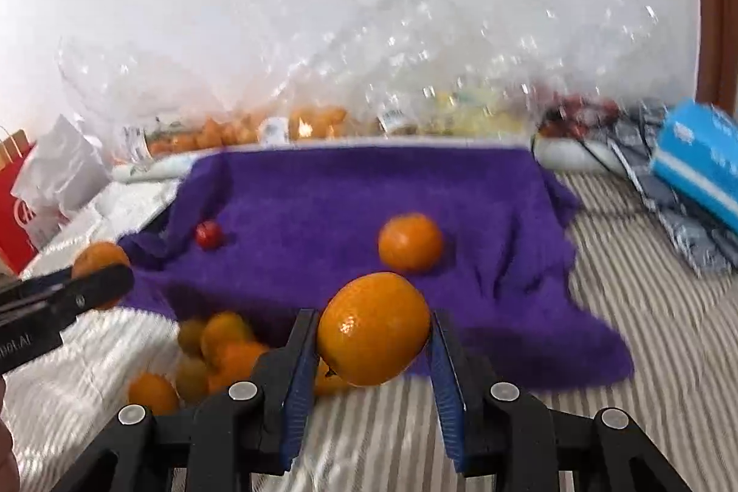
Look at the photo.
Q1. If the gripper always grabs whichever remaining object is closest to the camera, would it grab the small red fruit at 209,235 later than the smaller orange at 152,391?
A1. Yes

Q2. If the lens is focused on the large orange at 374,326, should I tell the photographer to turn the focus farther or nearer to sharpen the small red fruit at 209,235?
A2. Farther

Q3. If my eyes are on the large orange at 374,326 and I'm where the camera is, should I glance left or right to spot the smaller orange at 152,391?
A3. Left

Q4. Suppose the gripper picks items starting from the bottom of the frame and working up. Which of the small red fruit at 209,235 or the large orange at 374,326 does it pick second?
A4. The small red fruit

